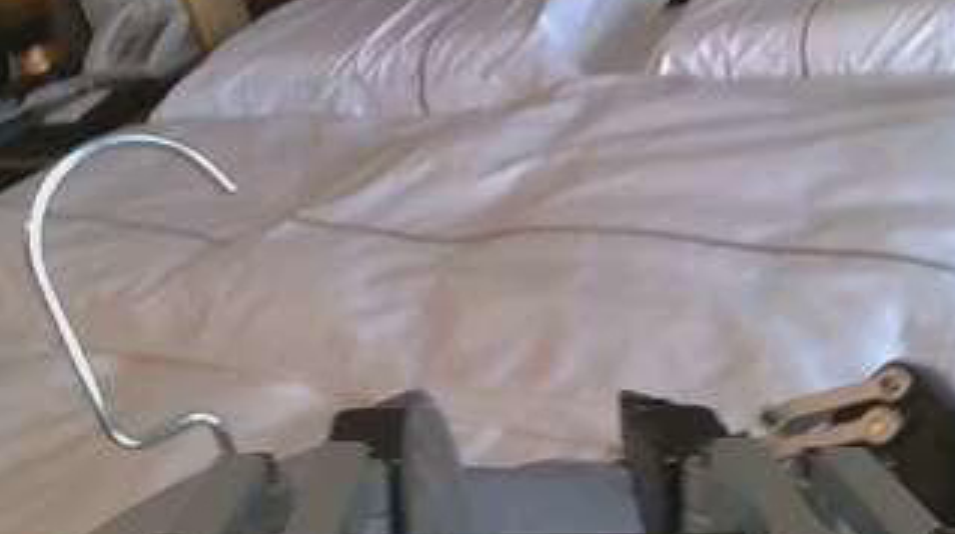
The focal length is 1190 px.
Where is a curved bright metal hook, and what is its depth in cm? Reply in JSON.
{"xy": [157, 433], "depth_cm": 98.7}
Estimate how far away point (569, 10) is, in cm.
165.9
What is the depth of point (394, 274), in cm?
104.9
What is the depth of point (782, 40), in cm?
131.1
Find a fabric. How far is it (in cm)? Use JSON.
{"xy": [485, 34], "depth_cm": 165.8}
